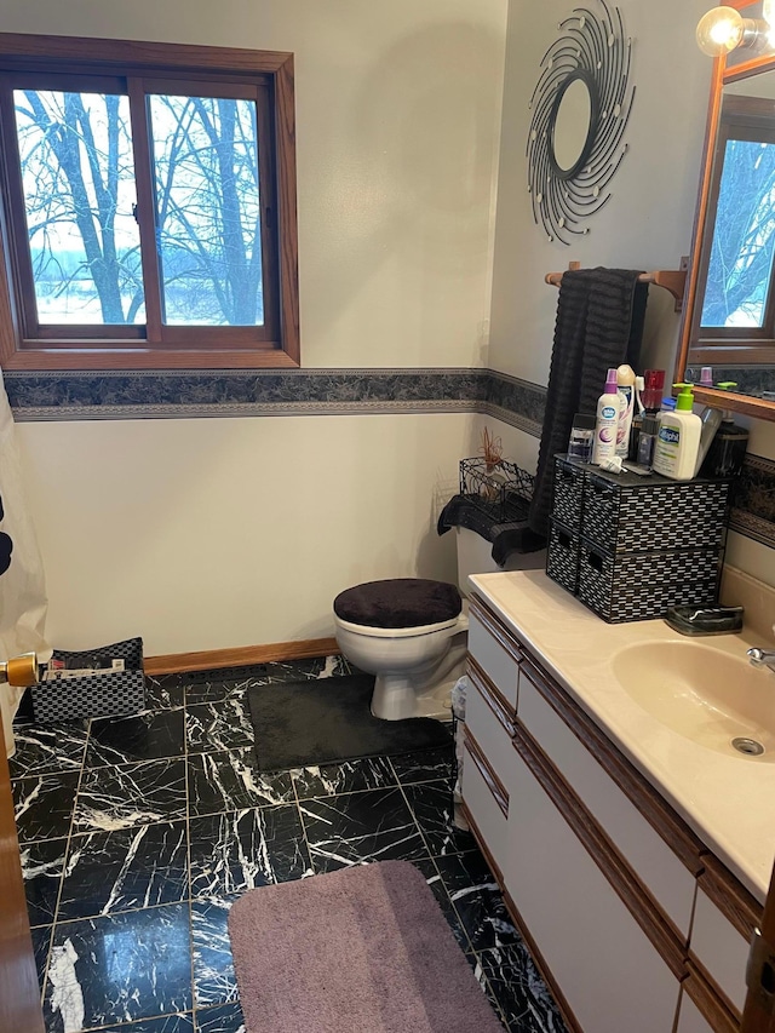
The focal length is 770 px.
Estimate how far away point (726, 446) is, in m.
1.55
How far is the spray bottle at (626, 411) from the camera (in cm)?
166.6
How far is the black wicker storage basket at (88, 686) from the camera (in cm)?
256.8
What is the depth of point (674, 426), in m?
1.56
